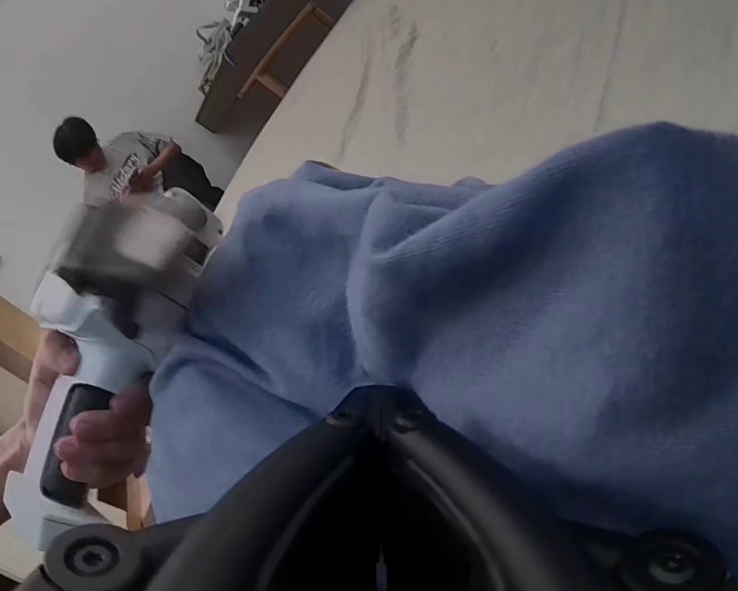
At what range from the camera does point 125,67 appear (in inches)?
69.30

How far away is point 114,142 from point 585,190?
2157 mm

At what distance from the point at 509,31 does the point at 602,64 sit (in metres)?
0.093

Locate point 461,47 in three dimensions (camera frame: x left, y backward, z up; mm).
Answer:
(-60, -234, 160)

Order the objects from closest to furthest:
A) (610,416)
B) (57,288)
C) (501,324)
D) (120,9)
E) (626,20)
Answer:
(610,416) < (501,324) < (626,20) < (57,288) < (120,9)

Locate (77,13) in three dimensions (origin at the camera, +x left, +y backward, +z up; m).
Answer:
(1.661, -1.555, 1.436)

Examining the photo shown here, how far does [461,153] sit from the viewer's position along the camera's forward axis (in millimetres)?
179

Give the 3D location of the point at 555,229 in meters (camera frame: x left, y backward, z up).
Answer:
(-0.042, -0.086, 0.014)

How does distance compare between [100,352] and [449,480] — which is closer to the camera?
[449,480]

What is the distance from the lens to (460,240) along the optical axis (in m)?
0.096

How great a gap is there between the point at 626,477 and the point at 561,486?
0.59 inches

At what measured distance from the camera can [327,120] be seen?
16.37 inches

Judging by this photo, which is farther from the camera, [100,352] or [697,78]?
[100,352]

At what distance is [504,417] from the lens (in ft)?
0.302

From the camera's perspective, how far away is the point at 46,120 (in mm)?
1607

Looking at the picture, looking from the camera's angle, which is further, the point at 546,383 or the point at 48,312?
the point at 48,312

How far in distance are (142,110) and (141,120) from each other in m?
0.057

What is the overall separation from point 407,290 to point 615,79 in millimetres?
107

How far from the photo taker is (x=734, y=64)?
75 mm

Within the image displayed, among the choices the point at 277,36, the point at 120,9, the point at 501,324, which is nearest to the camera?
the point at 501,324

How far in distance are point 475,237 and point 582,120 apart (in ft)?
0.241

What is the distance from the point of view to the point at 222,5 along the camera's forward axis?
1791 millimetres

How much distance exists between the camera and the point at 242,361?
152mm
